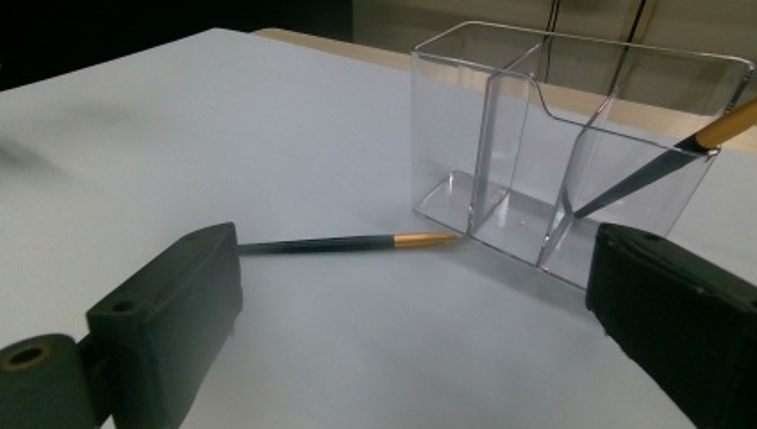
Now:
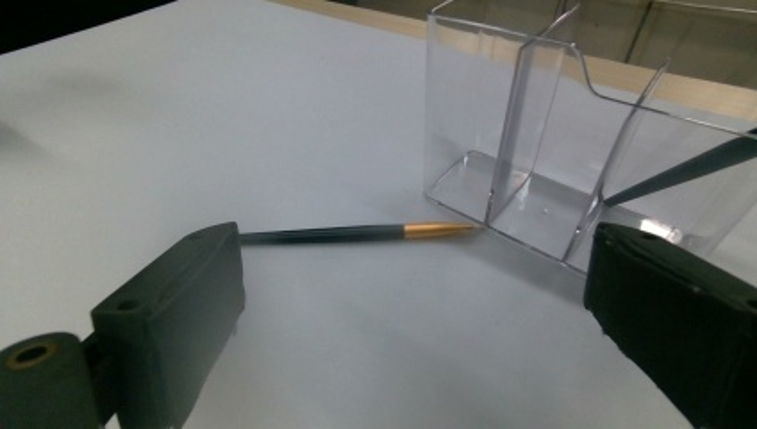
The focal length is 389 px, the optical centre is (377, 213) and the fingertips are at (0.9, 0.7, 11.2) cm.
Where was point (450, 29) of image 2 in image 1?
[433, 63]
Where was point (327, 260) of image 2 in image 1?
[322, 268]
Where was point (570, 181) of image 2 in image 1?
[542, 196]
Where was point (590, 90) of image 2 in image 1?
[546, 113]
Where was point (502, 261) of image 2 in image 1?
[484, 268]
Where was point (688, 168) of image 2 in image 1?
[633, 181]
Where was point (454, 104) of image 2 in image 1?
[438, 129]
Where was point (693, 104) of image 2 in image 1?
[647, 127]
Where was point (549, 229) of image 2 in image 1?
[524, 238]
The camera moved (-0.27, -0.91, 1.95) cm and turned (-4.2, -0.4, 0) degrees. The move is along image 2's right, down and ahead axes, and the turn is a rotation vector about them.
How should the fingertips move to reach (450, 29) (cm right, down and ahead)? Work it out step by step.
Same point in image 1: (433, 63)
Lens distortion: small, but the shift is too small to rely on once the turn is undone
Estimated depth ≈ 15.2 cm
Right of the camera = (x - centre x) * depth / focal length = (450 - 377) * 15.2 / 389 = 2.9 cm
Down from the camera = (y - centre y) * depth / focal length = (29 - 213) * 15.2 / 389 = -7.2 cm
From the fingertips = (right, down, depth) - fingertips = (2.9, -7.2, 15.2) - (0.9, 0.7, 11.2) = (2.0, -7.9, 4.0) cm
Between the fingers? no
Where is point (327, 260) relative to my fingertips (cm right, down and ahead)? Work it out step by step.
Same point in image 1: (322, 268)
Lens distortion: small
With the camera's turn undone = (322, 268) rotated by (4.2, 0.4, 0) degrees = (325, 239)
Shift in y = 239 - 260 = -21 px
Pixels from centre = 239 - 213 = 26 px
Depth = (focal length * move down - pixels from centre * move ahead) / shift = (389 * (-0.91) - 26 * 1.95) / (-21) = (-353.99 - 50.7) / (-21) = -404.69 / (-21) = 19.3 cm
Right of the camera = (x - centre x) * depth / focal length = (327 - 377) * 19.3 / 389 = -2.5 cm
Down from the camera = (y - centre y) * depth / focal length = (260 - 213) * 19.3 / 389 = 2.3 cm
From the fingertips = (right, down, depth) - fingertips = (-2.5, 2.3, 19.3) - (0.9, 0.7, 11.2) = (-3.4, 1.6, 8.1) cm
Between the fingers? no
